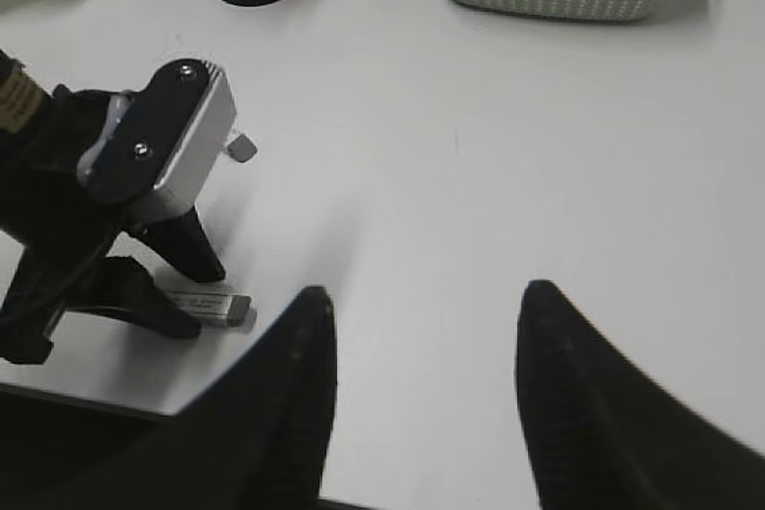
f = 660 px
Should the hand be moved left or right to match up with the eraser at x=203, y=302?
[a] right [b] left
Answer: [b]
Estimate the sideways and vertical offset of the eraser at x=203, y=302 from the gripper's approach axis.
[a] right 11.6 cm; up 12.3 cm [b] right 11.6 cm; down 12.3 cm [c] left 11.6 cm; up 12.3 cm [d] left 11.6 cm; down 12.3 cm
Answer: [d]
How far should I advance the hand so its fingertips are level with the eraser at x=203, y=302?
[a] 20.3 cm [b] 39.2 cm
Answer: [a]
